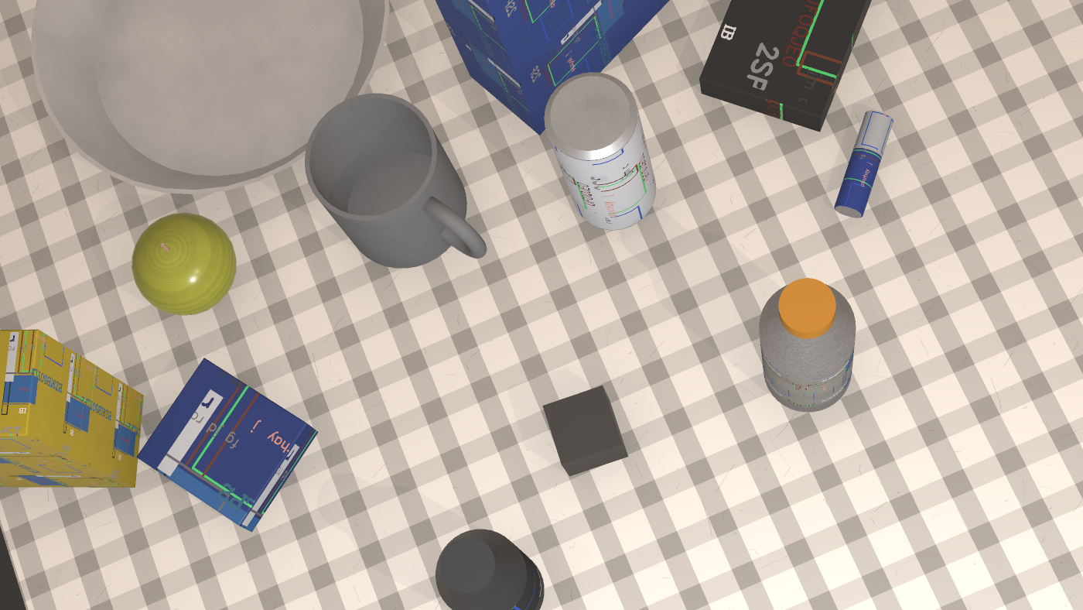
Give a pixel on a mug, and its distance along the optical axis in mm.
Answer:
(381,175), 1148 mm

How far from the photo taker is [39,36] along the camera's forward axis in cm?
116.8

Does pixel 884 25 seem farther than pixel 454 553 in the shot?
Yes

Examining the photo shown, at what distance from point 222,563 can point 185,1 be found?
382 millimetres

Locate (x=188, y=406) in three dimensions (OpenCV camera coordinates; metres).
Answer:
(-0.218, 0.063, 1.099)

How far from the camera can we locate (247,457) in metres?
1.085

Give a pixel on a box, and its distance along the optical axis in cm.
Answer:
(227, 444), 108.9 cm

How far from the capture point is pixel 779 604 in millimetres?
1043

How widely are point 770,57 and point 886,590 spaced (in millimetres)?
332

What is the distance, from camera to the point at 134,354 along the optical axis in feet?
3.751

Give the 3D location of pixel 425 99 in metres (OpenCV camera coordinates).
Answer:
(-0.076, -0.134, 1.163)

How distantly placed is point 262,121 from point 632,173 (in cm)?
27.4

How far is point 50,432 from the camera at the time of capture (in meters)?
0.994

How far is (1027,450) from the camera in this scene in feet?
3.432

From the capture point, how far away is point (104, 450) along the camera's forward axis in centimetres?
107.0

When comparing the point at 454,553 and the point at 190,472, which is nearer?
the point at 454,553

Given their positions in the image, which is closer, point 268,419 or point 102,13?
point 268,419

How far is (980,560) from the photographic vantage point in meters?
1.033

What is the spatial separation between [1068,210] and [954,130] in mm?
85
